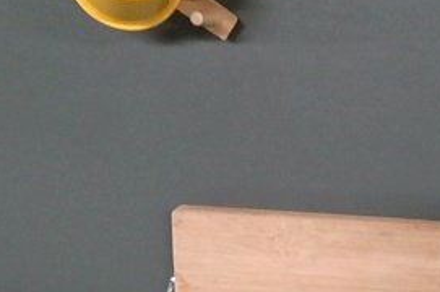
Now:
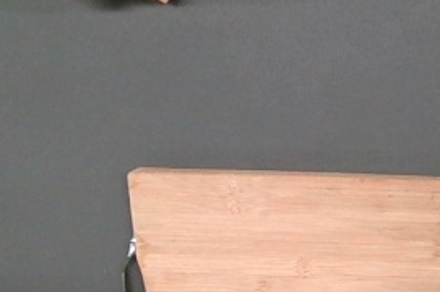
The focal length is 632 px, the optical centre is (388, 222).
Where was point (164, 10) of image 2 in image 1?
[221, 47]
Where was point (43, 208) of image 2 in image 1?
[79, 242]
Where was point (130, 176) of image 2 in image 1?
[174, 213]
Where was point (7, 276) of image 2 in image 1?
out of view
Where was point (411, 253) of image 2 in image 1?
out of view
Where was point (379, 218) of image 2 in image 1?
[431, 265]
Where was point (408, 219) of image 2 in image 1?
out of view
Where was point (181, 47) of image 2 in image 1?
[235, 85]
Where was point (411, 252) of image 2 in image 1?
out of view
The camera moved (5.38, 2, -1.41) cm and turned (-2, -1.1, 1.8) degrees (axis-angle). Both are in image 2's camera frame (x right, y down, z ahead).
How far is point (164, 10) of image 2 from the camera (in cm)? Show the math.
In image 1: (221, 47)
Lens distortion: small
Corrected for the turn = (221, 47) rotated by (2, 1.1, -1.8) degrees = (227, 29)
Disparity in x = 227 - 164 = 63 px
Pixels from centre = 227 - 388 = -161 px
Depth = (focal length * move right - pixels from centre * move ahead) / disparity = (632 * 5.38 - (-161) * (-1.41)) / 63 = (3400.16 - 227.01) / 63 = 3173.15 / 63 = 50.4 cm
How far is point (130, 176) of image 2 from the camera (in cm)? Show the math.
In image 1: (174, 213)
Lens distortion: small
Corrected for the turn = (174, 213) rotated by (2, 1.1, -1.8) degrees = (187, 198)
Disparity in x = 187 - 130 = 57 px
Pixels from centre = 187 - 388 = -201 px
Depth = (focal length * move right - pixels from centre * move ahead) / disparity = (632 * 5.38 - (-201) * (-1.41)) / 57 = (3400.16 - 283.41) / 57 = 3116.75 / 57 = 54.7 cm
